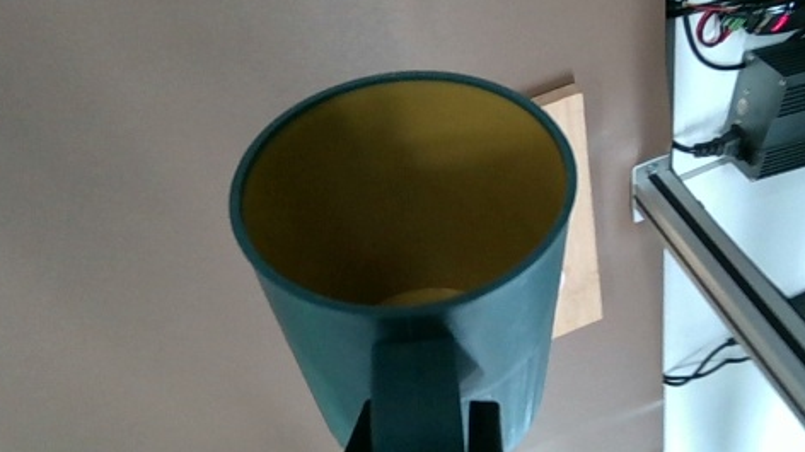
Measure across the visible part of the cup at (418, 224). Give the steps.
Real size ≈ 11.0 cm
Endpoints: (350, 84), (521, 435)
Size in pixels = √((521 − 350)² + (435 − 84)²) = 390 px
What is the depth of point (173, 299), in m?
0.56
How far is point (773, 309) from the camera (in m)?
0.52
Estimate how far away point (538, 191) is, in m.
0.19
